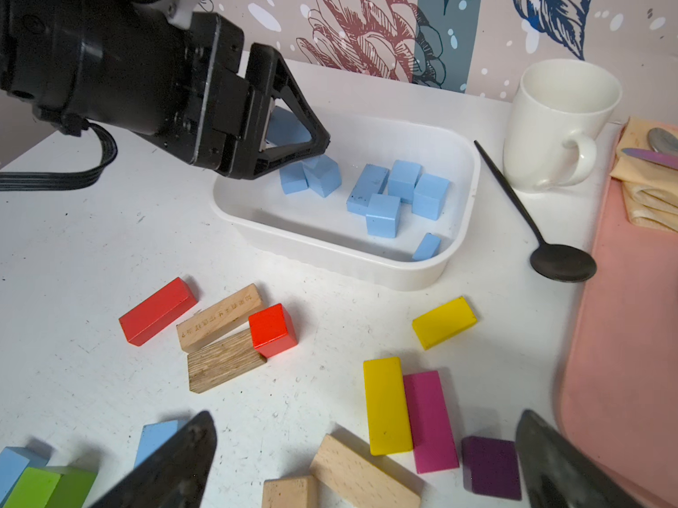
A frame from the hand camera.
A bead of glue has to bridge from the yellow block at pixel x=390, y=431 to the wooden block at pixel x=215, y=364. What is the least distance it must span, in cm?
9
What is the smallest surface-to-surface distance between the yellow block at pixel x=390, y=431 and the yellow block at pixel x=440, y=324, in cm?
3
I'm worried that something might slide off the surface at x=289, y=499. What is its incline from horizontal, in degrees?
1
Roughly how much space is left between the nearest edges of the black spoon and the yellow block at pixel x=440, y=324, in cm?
7
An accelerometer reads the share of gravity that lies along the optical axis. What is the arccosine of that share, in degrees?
35
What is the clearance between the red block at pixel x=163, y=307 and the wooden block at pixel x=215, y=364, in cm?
5
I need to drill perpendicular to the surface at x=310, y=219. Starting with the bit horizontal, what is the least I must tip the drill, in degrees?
89
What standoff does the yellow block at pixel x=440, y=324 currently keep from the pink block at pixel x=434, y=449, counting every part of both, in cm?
2
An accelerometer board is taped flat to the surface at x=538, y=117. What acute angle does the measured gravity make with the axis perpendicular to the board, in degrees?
85
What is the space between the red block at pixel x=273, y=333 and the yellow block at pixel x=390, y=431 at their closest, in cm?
6
